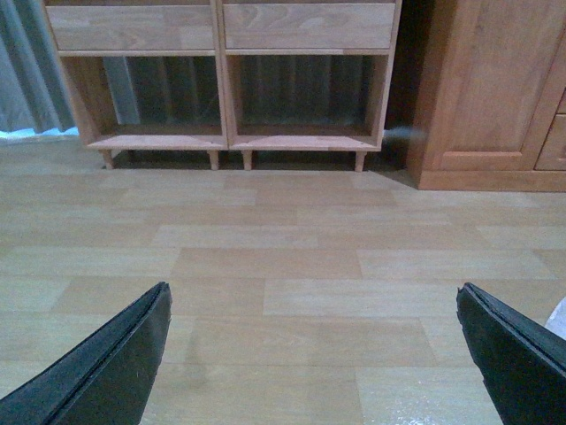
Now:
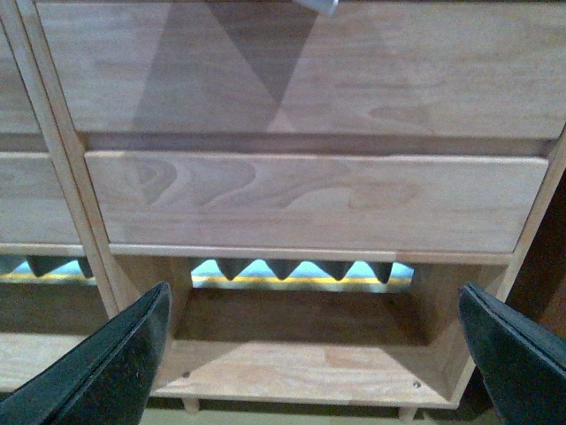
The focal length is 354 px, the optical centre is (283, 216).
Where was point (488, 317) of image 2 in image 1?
on the gripper
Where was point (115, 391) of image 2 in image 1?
on the gripper
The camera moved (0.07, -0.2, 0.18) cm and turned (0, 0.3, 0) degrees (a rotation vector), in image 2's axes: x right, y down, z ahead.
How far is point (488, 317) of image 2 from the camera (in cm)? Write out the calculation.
Same point in image 1: it moves with the camera, so can't triangulate
Depth by eye ~ 8.6 cm
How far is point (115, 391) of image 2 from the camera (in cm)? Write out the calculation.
Same point in image 1: it moves with the camera, so can't triangulate
Depth by eye ~ 7.4 cm
